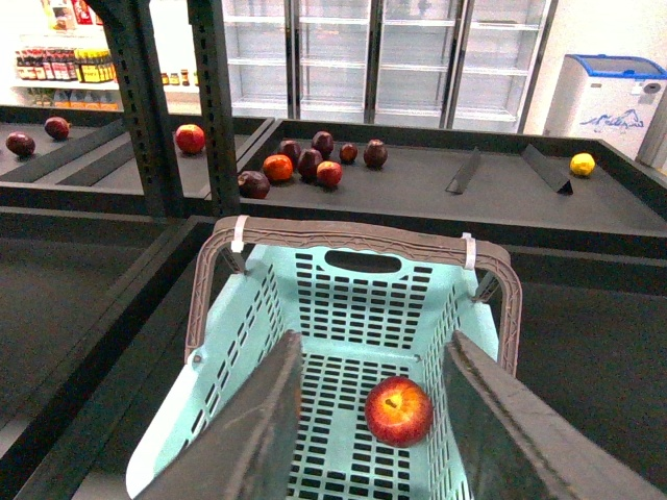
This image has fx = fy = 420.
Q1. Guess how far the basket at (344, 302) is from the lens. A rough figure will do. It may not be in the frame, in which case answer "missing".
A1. approximately 23 inches

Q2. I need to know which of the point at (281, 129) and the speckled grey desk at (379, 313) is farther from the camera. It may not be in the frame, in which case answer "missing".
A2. missing

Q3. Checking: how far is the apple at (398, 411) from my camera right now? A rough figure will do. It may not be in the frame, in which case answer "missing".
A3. approximately 19 inches

